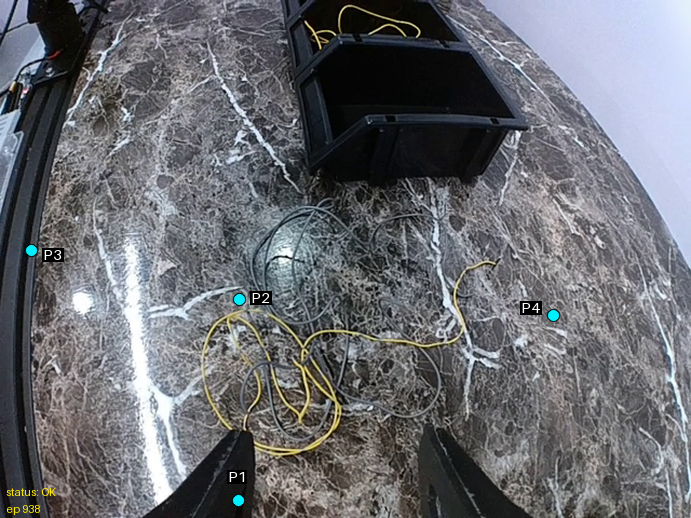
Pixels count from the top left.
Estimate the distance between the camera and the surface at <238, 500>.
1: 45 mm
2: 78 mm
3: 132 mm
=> 2
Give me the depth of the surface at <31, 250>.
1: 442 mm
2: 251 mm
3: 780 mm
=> 2
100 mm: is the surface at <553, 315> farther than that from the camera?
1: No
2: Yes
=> 2
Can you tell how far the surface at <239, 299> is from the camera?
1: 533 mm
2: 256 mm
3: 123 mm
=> 2
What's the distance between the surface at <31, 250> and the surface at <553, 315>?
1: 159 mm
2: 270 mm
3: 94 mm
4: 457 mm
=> 4
